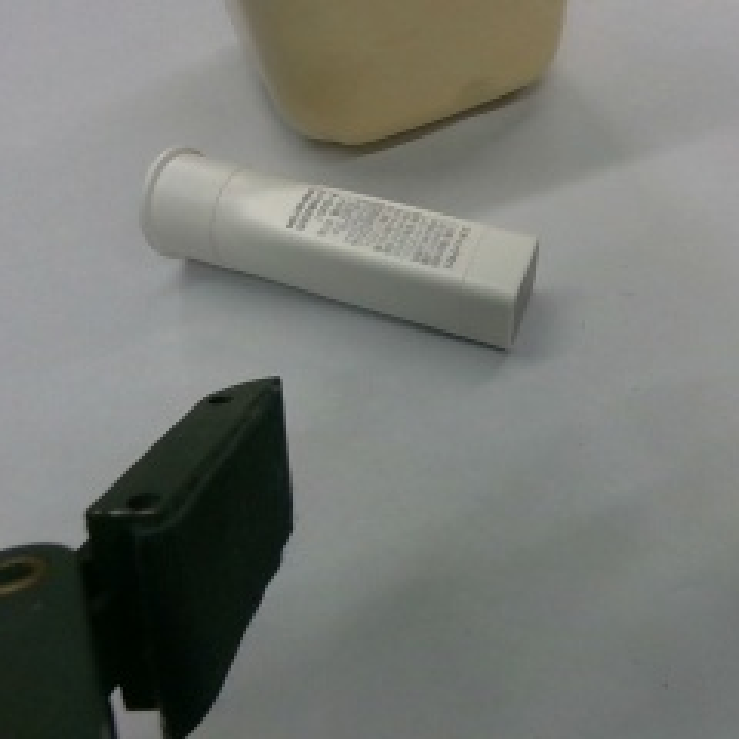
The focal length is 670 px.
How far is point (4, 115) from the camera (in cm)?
20.5
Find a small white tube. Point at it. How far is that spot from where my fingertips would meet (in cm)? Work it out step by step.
Where the fingertips would meet: pixel (523, 414), depth ~ 11.4 cm
Small white tube: pixel (340, 241), depth ~ 14.3 cm
Ahead = object depth - fingertip depth = 14.3 - 11.4 = 2.9 cm
Right of the fingertips ~ -3.7 cm
Down from the fingertips ~ -3.5 cm
Total distance = sqrt(ahead**2 + right**2 + down**2) = sqrt(2.9**2 + (-3.7)**2 + (-3.5)**2) = 5.9 cm
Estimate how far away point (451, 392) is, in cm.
14.7
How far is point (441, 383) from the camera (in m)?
0.148
